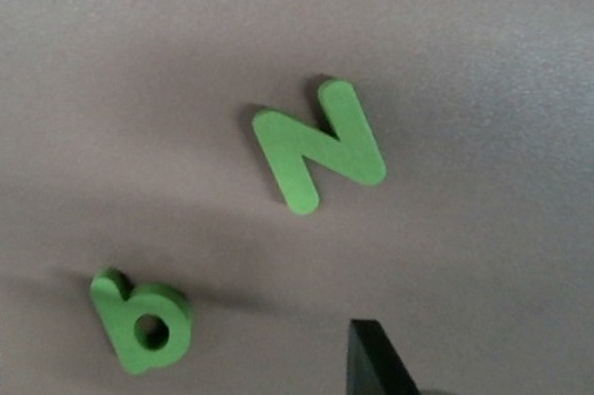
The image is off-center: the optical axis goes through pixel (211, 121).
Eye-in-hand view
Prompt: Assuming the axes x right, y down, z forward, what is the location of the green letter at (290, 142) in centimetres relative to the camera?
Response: (2.2, 0.6, 16.6)

